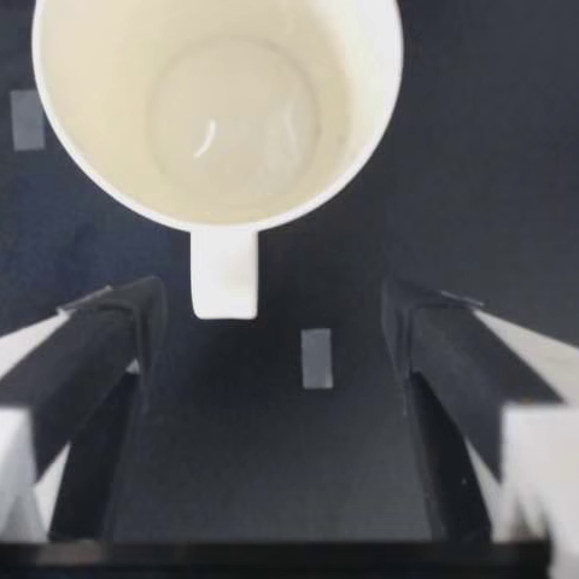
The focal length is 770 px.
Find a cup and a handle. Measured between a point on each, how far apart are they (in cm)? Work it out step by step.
Cup: pixel (223, 117), depth ≈ 24.8 cm
Handle: pixel (223, 252), depth ≈ 18.1 cm
Gap in the image plane ≈ 4.8 cm
Depth gap = 24.8 − 18.1 = 6.7 cm
Distance = √(gap in the image plane² + depth gap²) = √(4.8² + 6.7²) = 8.2 cm
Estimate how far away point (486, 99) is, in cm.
25.2
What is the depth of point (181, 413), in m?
0.254
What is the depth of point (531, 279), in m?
0.253
